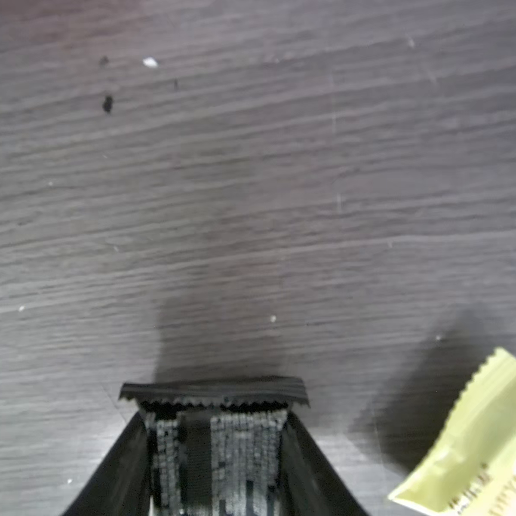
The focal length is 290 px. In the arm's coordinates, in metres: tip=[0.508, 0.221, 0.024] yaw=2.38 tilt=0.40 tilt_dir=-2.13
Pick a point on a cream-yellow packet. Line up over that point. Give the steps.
Cream-yellow packet: pixel (503, 465)
Spot straight below the gripper: (226, 424)
Gap right in the picture ≈ 0.079 m
Gap up in the picture ≈ -0.002 m
Picture right, in the arm's axes = (cos(yaw), sin(yaw)) = (cos(2.38), sin(2.38)) = (-0.724, 0.690)
Picture up, in the arm's axes = (-sin(yaw), cos(yaw)) = (-0.690, -0.724)
Move = gap right · picture right + gap up · picture up = 0.079 · (-0.724, 0.690) + (-0.002) · (-0.690, -0.724) = (-0.056, 0.056) m
New position = tip + move = (0.508, 0.221) + (-0.056, 0.056) = (0.452, 0.277) m
Distance to move = √((-0.056)² + 0.056²) = 0.079 m
Lined up before moving (within 0.02 m)? 0.079 ≥ 0.02, so no
